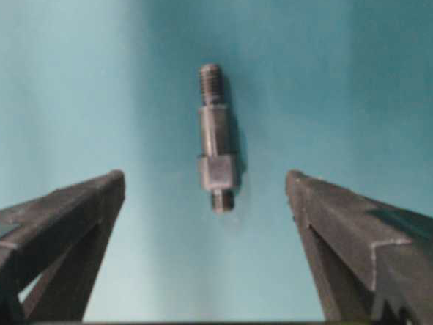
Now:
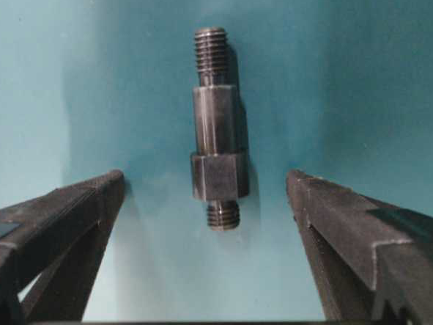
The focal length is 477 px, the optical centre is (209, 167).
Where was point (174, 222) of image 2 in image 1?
[186, 208]
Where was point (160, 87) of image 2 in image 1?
[174, 107]
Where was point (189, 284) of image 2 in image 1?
[198, 255]
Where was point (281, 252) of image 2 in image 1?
[267, 229]
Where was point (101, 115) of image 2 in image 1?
[130, 128]
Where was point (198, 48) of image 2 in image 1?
[201, 79]
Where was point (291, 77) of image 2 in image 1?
[270, 97]
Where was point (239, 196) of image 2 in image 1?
[234, 185]
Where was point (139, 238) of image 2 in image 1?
[159, 220]
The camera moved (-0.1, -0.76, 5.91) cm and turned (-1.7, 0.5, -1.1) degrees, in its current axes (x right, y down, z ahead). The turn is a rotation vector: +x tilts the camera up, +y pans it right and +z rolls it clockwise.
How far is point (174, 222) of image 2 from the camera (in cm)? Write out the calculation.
In image 1: (186, 208)
Lens distortion: small
Without the rotation = (186, 208) rotated by (1.7, -0.5, 1.1) degrees = (181, 193)
Disparity in y = 193 - 222 = -29 px
Pixels from centre = 193 - 167 = 26 px
Depth = (focal length · move down - pixels from centre · move ahead) / disparity = (477 · (-0.76) - 26 · 5.91) / (-29) = (-362.52 - 153.66) / (-29) = -516.18 / (-29) = 17.8 cm
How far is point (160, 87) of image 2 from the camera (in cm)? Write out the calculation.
In image 1: (174, 107)
Lens distortion: small
Without the rotation = (174, 107) rotated by (1.7, -0.5, 1.1) degrees = (171, 92)
Disparity in x = 171 - 160 = 11 px
Pixels from centre = 171 - 209 = -38 px
Depth = (focal length · move right - pixels from centre · move ahead) / disparity = (477 · (-0.1) - (-38) · 5.91) / 11 = (-47.7 - (-224.58)) / 11 = 176.88 / 11 = 16.1 cm
